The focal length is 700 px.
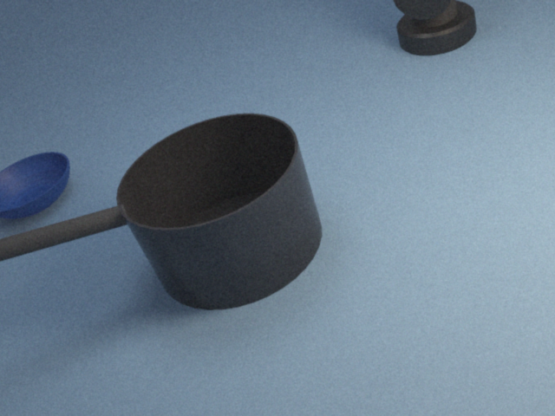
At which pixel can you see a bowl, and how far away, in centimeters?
[26, 186], 103.8 centimeters

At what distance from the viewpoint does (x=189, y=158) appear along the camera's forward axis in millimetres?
829

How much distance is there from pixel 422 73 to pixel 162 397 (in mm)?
584

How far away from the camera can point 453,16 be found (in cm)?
101.1

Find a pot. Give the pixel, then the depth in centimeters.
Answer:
(197,193), 85.4 centimeters

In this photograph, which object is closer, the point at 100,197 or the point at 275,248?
the point at 275,248

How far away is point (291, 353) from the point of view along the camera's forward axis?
65.4cm

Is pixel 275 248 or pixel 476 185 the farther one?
pixel 476 185

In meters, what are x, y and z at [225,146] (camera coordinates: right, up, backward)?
(-0.062, 0.073, -0.830)

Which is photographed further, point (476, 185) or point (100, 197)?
point (100, 197)

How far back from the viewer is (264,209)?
66.8cm

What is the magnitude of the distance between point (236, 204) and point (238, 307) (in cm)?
17.3

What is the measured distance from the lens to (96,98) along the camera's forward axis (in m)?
1.241

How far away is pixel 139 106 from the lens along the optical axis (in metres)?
1.166

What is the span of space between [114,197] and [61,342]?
0.261 m

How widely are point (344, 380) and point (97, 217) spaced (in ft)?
0.969

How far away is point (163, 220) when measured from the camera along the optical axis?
32.52 inches

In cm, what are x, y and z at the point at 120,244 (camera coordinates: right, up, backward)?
(-19.6, -4.6, -86.9)

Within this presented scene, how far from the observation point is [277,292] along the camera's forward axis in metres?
0.723
